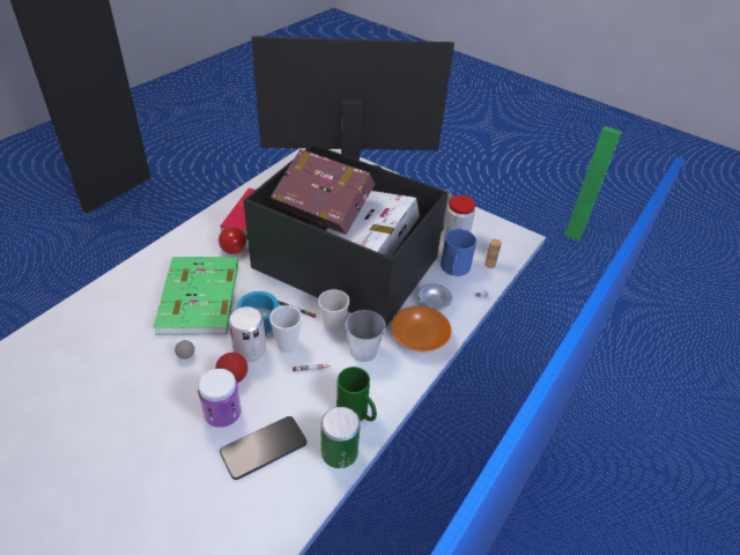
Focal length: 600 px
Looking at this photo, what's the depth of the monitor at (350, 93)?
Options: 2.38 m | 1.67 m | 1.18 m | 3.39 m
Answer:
1.67 m
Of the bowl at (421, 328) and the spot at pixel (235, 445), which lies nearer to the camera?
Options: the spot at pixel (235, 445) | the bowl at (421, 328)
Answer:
the spot at pixel (235, 445)
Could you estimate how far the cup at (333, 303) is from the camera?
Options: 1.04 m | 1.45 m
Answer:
1.45 m
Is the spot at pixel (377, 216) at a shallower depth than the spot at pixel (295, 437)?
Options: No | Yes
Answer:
No
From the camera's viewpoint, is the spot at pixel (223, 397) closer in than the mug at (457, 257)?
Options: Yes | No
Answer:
Yes
